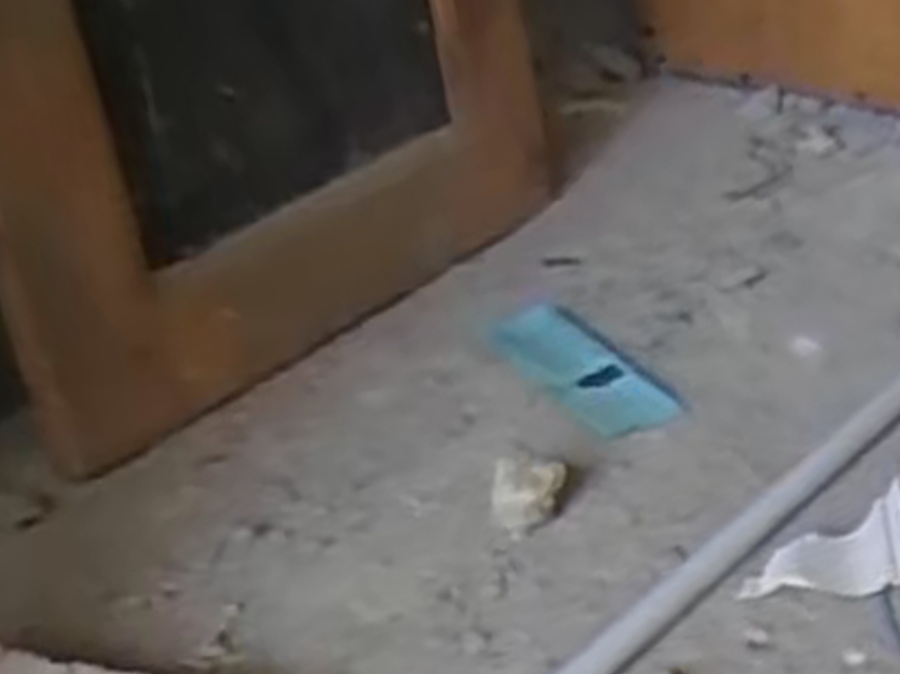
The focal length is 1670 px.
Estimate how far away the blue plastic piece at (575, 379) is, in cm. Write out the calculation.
Opposite edges: (512, 314), (661, 427)
True size ≈ 10.8 cm
Size in the image = √((661 - 512)² + (427 - 314)²) = 187 px
Distance = focal length · true size / size in the image = 1670 · 10.8 / 187 = 96.4 cm
